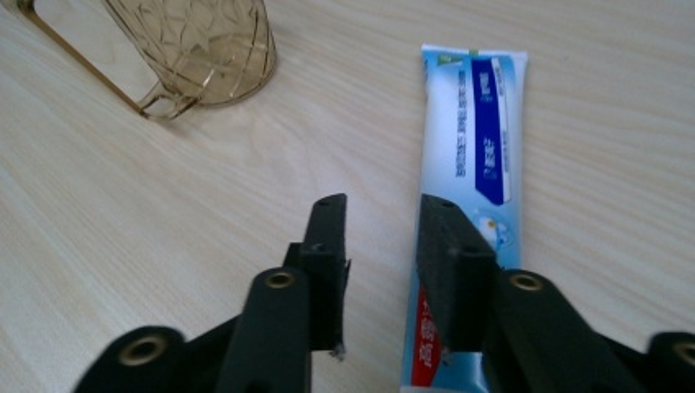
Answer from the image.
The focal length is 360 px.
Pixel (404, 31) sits 22.9 cm from the camera.
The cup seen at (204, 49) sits 17.9 cm from the camera.
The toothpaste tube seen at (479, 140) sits 14.8 cm from the camera.
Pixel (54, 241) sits 17.4 cm from the camera.
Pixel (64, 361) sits 14.5 cm from the camera.
